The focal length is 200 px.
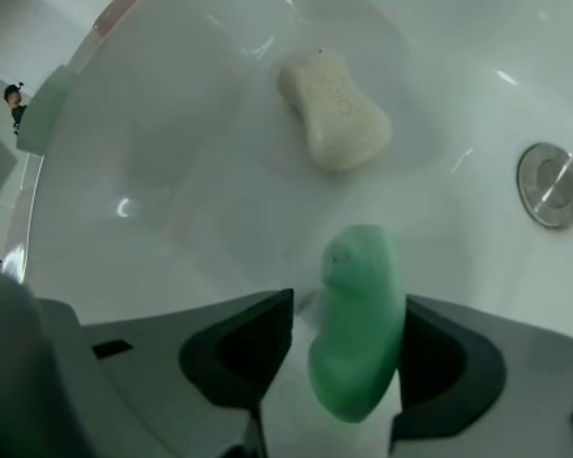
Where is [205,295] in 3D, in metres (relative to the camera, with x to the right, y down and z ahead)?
(-0.066, 0.054, 0.162)

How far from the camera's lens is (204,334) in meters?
0.065

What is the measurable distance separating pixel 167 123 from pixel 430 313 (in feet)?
0.722

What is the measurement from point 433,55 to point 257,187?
6.63 inches

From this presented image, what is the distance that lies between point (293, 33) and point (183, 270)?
0.226 meters

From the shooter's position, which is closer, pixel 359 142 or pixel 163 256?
pixel 359 142

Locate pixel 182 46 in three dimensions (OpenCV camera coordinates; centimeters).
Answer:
(-10.1, -14.6, 12.4)

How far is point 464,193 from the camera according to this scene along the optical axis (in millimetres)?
88

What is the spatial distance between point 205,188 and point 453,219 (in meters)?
0.181

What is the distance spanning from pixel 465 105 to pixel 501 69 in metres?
0.047

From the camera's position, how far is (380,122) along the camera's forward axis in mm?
90

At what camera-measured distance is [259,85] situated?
0.139 m

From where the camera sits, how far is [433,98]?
8.9cm

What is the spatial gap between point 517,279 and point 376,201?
11.5cm

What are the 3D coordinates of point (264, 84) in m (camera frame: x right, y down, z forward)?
(-0.024, -0.116, 0.138)

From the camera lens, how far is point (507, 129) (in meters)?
0.068

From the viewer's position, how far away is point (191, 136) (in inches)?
6.05

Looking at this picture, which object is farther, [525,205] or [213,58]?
[213,58]

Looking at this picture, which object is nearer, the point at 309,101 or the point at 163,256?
the point at 309,101

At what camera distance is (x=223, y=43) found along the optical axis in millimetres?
125

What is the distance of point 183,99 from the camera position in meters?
0.144
